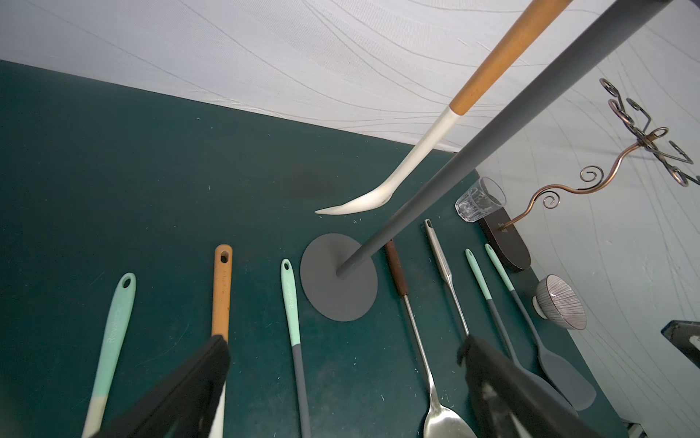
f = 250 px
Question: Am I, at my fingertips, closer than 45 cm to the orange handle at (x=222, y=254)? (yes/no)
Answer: Yes.

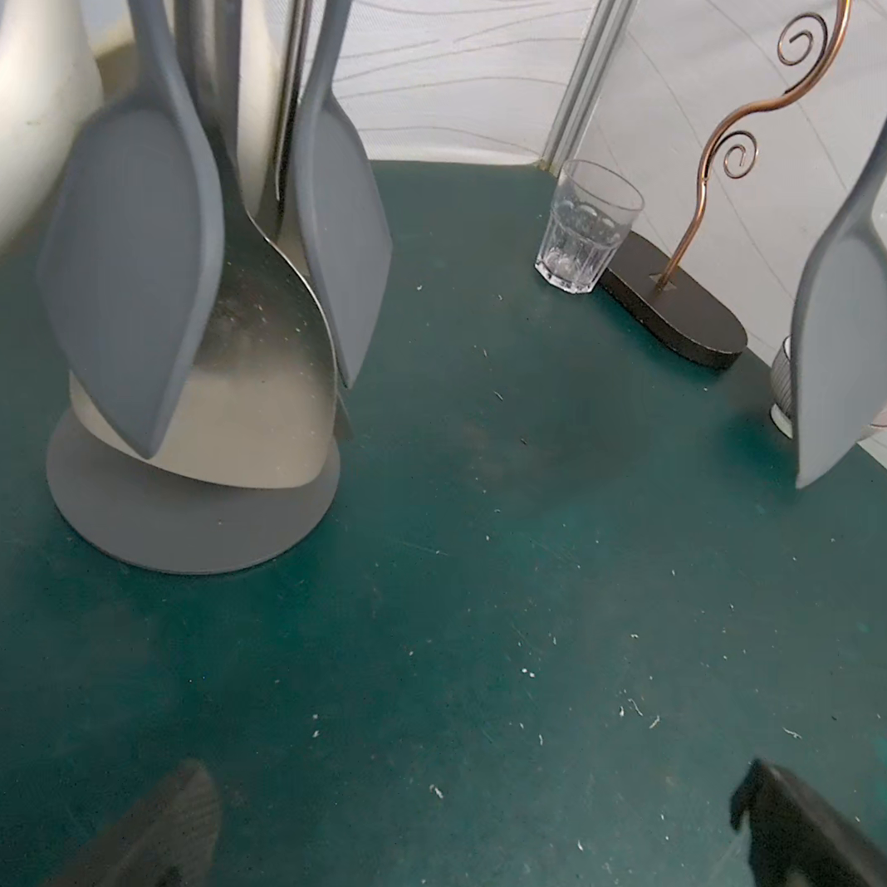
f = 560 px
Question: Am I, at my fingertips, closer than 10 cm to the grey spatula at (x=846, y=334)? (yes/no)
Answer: No.

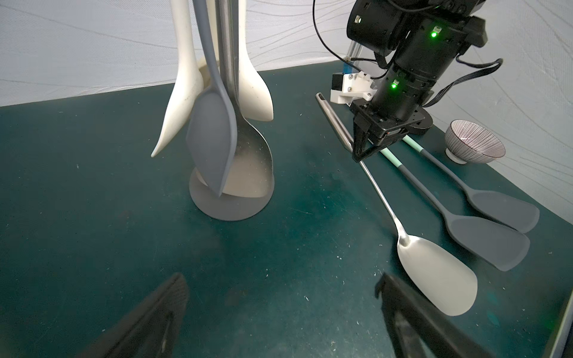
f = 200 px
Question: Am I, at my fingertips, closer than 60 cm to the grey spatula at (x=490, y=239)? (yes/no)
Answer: Yes.

